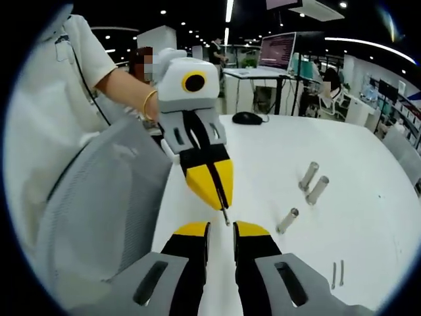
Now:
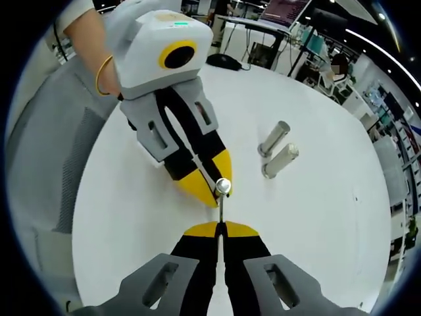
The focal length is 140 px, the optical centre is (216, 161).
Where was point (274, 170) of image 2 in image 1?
[315, 198]
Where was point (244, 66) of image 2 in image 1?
[264, 119]
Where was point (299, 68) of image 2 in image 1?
[300, 97]
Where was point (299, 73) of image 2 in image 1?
[301, 102]
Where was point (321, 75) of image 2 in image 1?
[320, 97]
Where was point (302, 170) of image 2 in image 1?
[332, 191]
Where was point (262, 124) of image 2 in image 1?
[294, 166]
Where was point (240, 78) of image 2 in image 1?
[263, 130]
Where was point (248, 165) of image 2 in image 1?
[295, 200]
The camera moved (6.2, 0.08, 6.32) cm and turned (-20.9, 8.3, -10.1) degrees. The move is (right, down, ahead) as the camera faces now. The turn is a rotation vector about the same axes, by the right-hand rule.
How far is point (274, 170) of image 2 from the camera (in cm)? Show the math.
In image 1: (315, 198)
Lens distortion: too large to triangulate
Depth by eye ≈ 18.3 cm
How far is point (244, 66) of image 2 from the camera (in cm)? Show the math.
In image 1: (264, 119)
Lens distortion: too large to triangulate
Depth by eye ≈ 38.6 cm
